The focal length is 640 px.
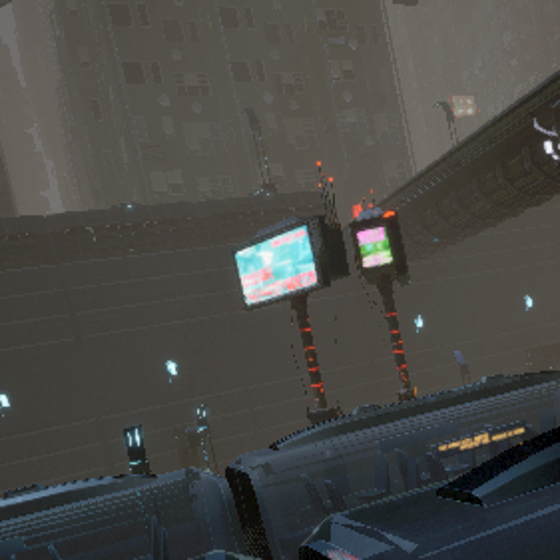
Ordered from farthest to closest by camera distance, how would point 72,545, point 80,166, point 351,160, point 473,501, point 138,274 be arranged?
point 80,166
point 351,160
point 138,274
point 72,545
point 473,501

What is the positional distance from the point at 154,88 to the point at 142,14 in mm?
3985

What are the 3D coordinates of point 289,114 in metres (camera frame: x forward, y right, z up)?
(43.03, 0.94, 9.69)

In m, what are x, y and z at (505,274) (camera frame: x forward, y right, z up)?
(31.98, 11.47, 0.21)

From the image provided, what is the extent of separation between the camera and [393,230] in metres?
15.5

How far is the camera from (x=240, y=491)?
10.1 m

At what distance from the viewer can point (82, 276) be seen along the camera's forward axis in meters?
26.3

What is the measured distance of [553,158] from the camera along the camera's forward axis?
740 inches

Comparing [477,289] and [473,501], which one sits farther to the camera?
[477,289]

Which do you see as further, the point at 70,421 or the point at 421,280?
the point at 421,280

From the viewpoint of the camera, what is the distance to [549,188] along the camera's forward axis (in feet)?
66.7

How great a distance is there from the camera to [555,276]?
32.9 meters

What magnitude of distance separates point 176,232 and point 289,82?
18.8m

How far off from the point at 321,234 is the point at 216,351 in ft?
45.0

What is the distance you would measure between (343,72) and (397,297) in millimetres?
18732

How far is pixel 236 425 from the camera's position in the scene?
26593mm

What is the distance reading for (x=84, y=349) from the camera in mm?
25679

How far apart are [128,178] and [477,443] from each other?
113ft

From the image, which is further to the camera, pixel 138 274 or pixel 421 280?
pixel 421 280

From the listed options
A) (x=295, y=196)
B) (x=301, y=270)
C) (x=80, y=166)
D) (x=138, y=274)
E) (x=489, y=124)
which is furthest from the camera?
(x=80, y=166)

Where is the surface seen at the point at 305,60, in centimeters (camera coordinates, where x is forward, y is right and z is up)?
(4344, 196, 1289)

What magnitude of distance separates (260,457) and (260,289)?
12.9 meters

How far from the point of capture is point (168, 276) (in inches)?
1071
